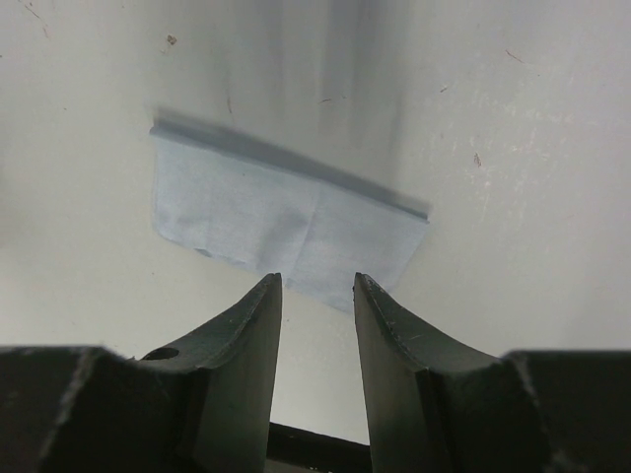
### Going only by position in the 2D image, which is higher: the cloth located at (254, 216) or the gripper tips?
the cloth located at (254, 216)

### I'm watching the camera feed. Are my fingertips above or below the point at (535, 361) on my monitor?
above

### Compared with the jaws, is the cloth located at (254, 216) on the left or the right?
left

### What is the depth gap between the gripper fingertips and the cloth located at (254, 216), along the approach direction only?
5.5 cm

